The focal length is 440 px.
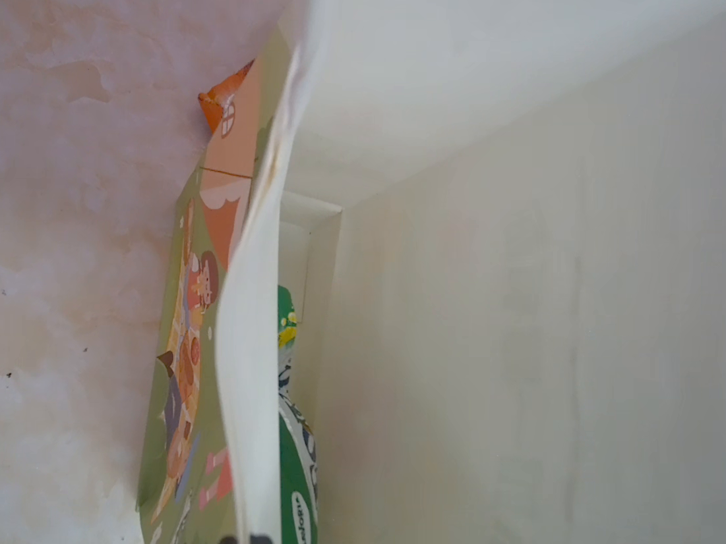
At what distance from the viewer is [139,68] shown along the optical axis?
301 millimetres

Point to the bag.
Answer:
[299,462]

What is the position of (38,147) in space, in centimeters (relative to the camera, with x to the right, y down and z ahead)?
(-20.8, -7.7, 25.0)

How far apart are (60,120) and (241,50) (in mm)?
153

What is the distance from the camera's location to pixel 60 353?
0.238 metres

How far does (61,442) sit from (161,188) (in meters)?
0.173

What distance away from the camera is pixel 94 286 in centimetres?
25.7

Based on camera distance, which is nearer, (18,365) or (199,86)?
(18,365)

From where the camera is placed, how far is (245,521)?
0.260ft

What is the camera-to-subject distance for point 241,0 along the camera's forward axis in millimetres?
361

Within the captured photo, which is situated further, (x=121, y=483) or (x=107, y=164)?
(x=107, y=164)

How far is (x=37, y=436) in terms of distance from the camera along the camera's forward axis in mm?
223

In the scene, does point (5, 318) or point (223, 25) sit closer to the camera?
point (5, 318)

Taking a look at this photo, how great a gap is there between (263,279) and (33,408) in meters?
0.234

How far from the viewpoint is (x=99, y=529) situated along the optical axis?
0.772 ft

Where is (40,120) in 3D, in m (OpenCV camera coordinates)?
(-0.209, -0.095, 0.254)

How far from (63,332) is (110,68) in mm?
177

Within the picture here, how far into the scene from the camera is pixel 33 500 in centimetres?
21.6
